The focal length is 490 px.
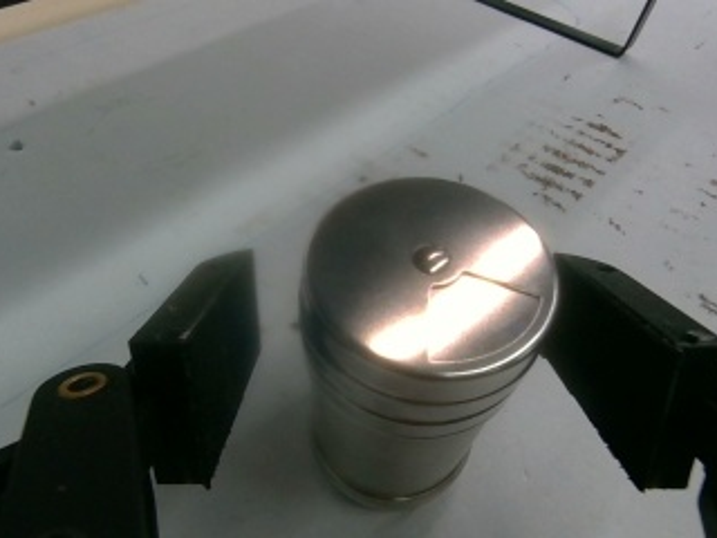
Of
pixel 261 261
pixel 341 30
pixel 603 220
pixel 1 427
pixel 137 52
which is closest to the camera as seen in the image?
pixel 1 427

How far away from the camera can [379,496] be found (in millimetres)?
122

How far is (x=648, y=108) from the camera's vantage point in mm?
253

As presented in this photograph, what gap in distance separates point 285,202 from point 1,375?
0.11 m

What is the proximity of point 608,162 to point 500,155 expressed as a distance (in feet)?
0.16

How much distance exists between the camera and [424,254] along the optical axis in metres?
0.08

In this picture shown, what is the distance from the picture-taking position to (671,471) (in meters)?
0.07

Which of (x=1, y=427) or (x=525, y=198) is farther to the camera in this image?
(x=525, y=198)

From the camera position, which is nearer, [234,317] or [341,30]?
[234,317]

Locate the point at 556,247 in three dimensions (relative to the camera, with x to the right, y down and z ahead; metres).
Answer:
(0.077, -0.008, 0.189)

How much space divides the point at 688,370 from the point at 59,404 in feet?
0.28

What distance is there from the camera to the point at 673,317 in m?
0.07

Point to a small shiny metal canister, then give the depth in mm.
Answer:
(429, 337), 69 mm

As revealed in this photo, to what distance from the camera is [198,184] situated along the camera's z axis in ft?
0.66

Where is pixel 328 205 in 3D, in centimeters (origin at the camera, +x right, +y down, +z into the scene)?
(-1.2, -2.6, 19.6)

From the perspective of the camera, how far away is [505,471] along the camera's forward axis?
13.5 cm

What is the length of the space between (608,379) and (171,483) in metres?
0.07

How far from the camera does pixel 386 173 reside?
21.0 centimetres
